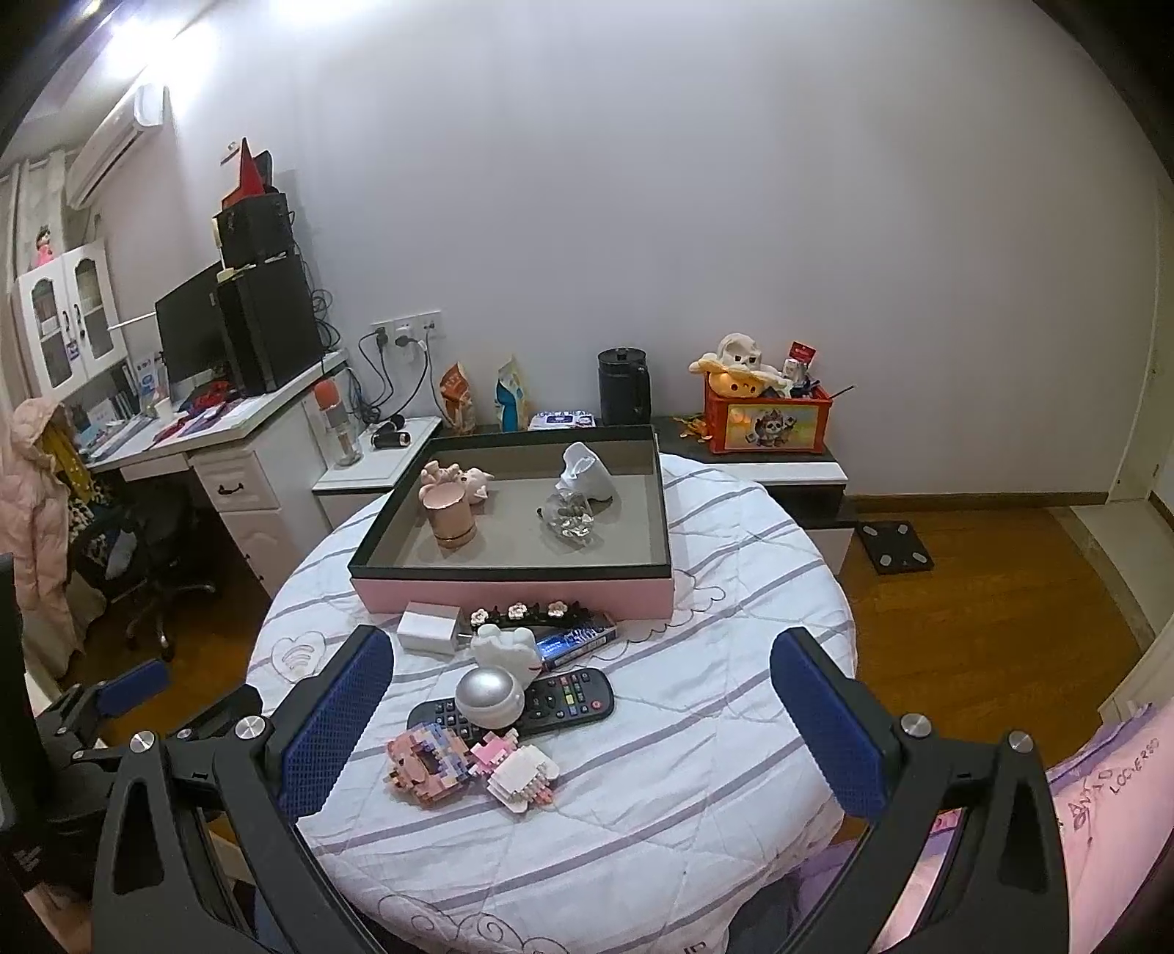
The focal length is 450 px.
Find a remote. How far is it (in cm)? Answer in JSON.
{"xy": [577, 697], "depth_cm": 29.9}
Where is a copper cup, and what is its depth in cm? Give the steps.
Pixel: (446, 505)
Edges: (440, 484), (458, 547)
Apparent size = √((458 − 440)² + (547 − 484)²) = 66 px
Real size ≈ 6.7 cm
Depth = focal length × real size ÷ apparent size = 450 × 6.7 ÷ 66 = 45.7 cm
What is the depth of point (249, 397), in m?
1.04
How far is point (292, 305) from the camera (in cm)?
105.5
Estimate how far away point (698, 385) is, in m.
1.29
